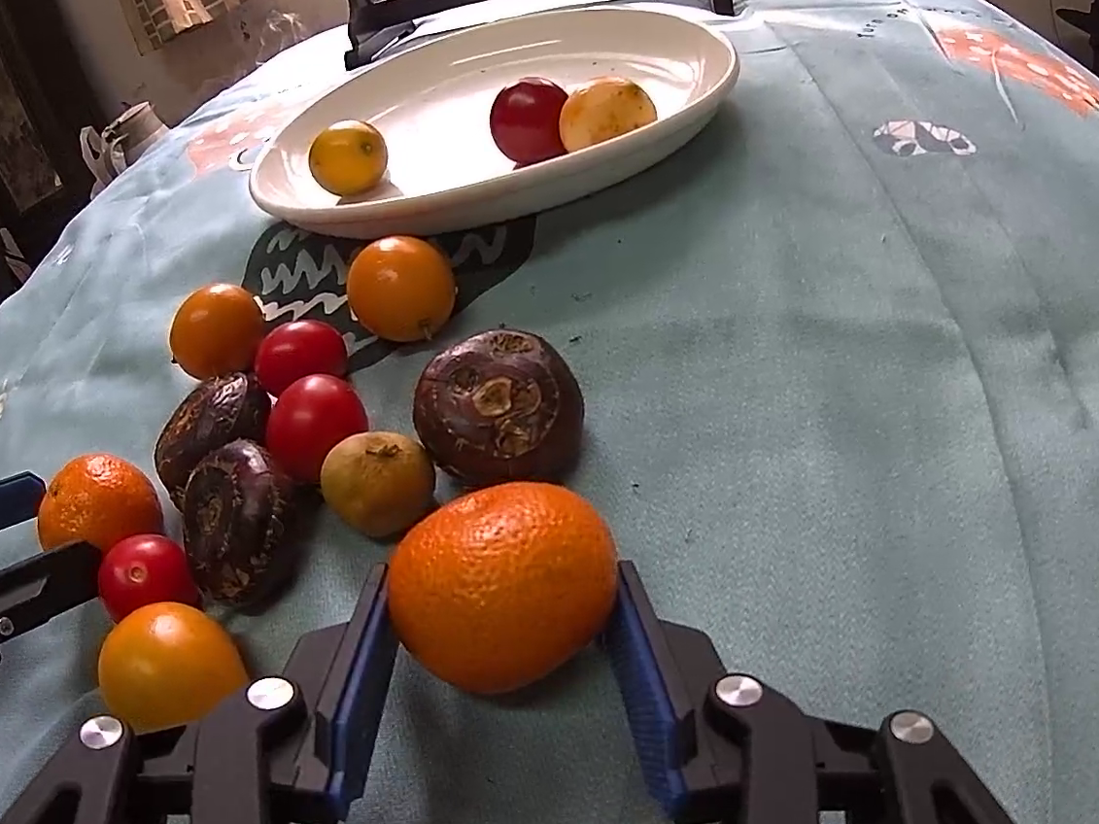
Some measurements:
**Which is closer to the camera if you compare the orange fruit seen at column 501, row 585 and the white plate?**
Of the orange fruit seen at column 501, row 585 and the white plate, the camera is closer to the orange fruit.

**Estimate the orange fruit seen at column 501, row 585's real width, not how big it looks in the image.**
In reality, the orange fruit seen at column 501, row 585 is 41mm wide.

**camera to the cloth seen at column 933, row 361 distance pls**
The image puts the cloth seen at column 933, row 361 at a depth of 130mm.

